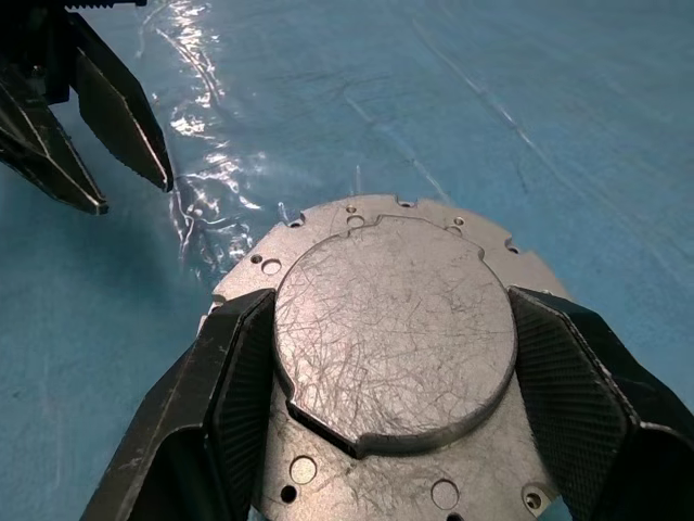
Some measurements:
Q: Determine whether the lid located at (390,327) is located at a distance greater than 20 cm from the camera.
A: Nope
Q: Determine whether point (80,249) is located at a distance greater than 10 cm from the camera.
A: Yep
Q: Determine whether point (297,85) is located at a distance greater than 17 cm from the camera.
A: Yep
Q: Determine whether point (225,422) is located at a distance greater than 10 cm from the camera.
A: Nope
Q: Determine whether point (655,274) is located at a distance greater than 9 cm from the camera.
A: Yep
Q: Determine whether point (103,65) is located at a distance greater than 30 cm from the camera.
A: Nope
